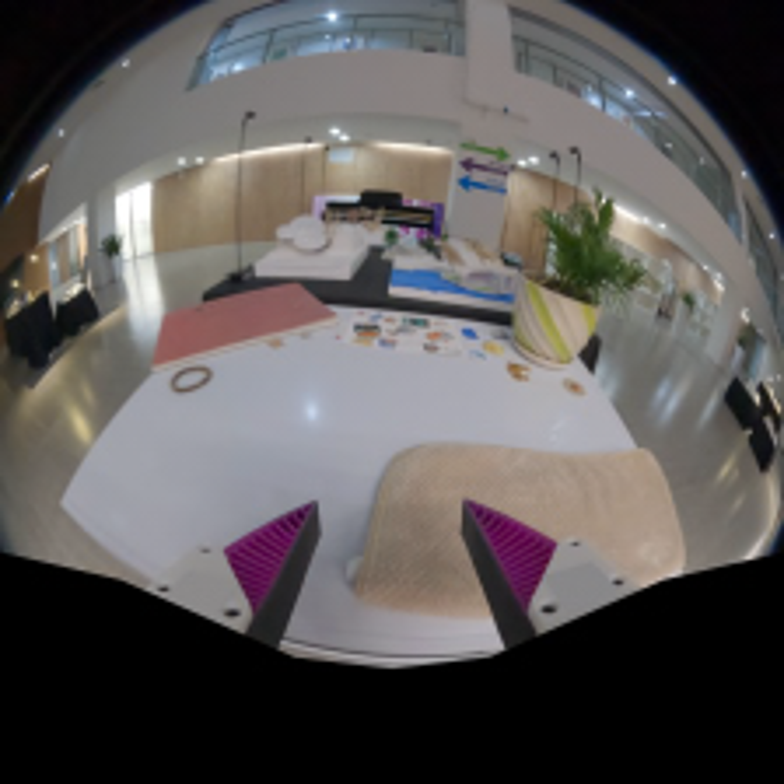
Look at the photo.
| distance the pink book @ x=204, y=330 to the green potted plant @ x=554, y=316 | 0.640 metres |
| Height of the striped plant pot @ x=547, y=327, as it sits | 0.132 metres |
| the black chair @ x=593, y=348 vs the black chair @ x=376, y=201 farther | the black chair @ x=376, y=201 |
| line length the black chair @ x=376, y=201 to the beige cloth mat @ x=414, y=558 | 3.965 metres |
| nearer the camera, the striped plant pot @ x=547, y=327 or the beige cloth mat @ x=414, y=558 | the beige cloth mat |
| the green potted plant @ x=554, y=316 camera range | 0.454 metres |
